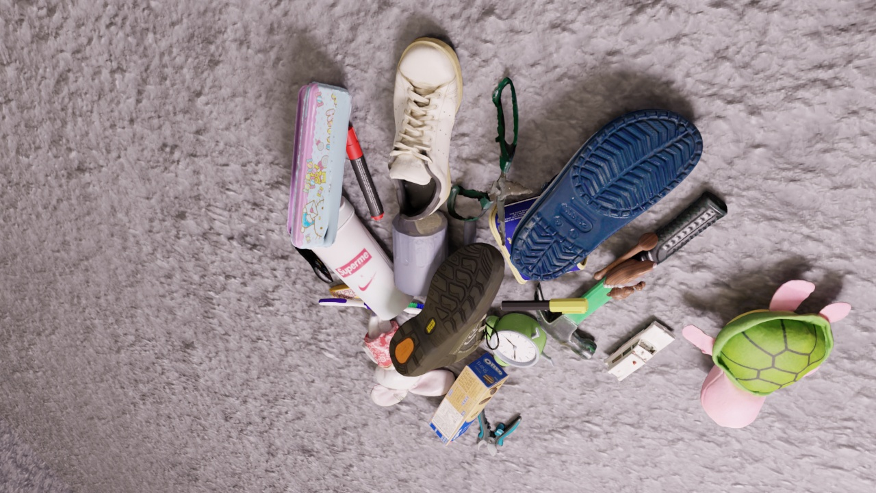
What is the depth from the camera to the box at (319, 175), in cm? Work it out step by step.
Edge pixels: (327, 84), (309, 249)
Actual size parallel to the image plane ≈ 21.9 cm
Size in pixels = sqrt((327 - 309)^2 + (249 - 84)^2) = 166 px
Focal length ≈ 630 px
Distance from the camera = focal length * actual size / size in pixels = 630 * 21.9 / 166 = 83.1 cm
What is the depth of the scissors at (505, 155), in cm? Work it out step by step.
Edge pixels: (509, 78), (464, 244)
Actual size parallel to the image plane ≈ 21.9 cm
Size in pixels = sqrt((509 - 464)^2 + (244 - 78)^2) = 172 px
Distance from the camera = focal length * actual size / size in pixels = 630 * 21.9 / 172 = 80.2 cm
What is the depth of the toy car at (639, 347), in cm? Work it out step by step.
Edge pixels: (609, 373), (667, 327)
Actual size parallel to the image plane ≈ 10.6 cm
Size in pixels = sqrt((667 - 609)^2 + (373 - 327)^2) = 74 px
Distance from the camera = focal length * actual size / size in pixels = 630 * 10.6 / 74 = 90.2 cm
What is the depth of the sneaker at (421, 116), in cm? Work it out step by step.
Edge pixels: (433, 38), (417, 216)
Actual size parallel to the image plane ≈ 22.5 cm
Size in pixels = sqrt((433 - 417)^2 + (216 - 38)^2) = 179 px
Distance from the camera = focal length * actual size / size in pixels = 630 * 22.5 / 179 = 79.2 cm
